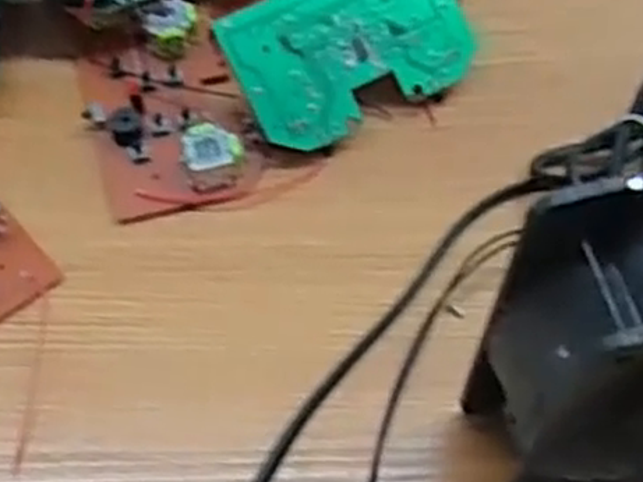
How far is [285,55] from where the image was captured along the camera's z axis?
0.368 meters

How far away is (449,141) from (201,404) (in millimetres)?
137

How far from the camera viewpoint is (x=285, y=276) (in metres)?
0.341

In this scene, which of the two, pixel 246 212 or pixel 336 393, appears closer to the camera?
pixel 336 393

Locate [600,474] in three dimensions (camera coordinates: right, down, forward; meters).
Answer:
(0.083, 0.069, 0.296)

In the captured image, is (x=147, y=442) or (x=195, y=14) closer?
(x=147, y=442)

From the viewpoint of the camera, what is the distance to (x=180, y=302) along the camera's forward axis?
33.6 centimetres

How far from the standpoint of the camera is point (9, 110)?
0.382 metres

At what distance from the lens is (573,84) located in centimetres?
39.6

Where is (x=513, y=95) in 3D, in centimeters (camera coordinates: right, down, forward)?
(7.4, -5.5, 38.9)

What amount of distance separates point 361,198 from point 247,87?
57 mm

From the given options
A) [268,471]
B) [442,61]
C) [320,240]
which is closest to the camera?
[268,471]

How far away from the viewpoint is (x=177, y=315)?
13.11 inches

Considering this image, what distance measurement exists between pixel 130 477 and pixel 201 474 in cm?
2.2

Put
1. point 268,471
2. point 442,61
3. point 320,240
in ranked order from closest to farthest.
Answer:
point 268,471
point 320,240
point 442,61

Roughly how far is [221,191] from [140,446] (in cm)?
9.8

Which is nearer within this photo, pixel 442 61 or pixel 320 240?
pixel 320 240

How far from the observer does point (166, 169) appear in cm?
36.3

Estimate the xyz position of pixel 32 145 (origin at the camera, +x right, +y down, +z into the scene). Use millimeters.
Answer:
(-105, -35, 373)

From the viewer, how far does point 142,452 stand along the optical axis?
12.09 inches

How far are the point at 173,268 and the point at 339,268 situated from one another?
0.185ft

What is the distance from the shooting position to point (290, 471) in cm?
30.6

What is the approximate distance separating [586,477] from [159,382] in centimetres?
13.4
